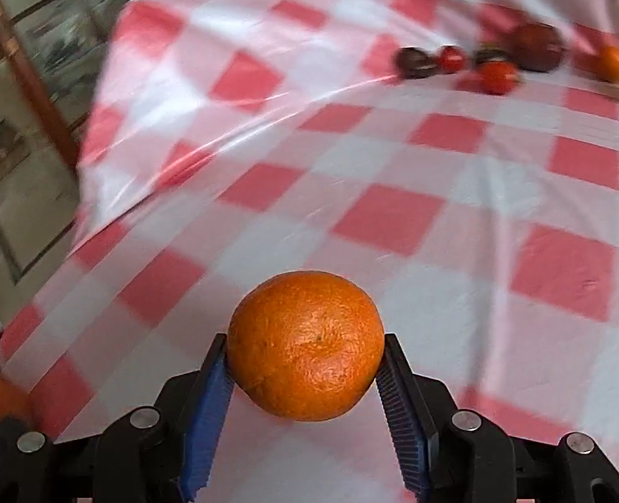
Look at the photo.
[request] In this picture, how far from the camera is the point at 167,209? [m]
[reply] 0.321 metres.
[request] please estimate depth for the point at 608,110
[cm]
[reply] 26.5 centimetres.
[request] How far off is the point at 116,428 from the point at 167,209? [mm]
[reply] 273 millimetres.
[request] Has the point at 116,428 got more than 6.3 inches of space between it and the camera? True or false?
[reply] False.
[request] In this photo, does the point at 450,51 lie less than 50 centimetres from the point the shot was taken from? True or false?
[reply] True.
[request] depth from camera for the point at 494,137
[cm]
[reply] 27.2 centimetres.
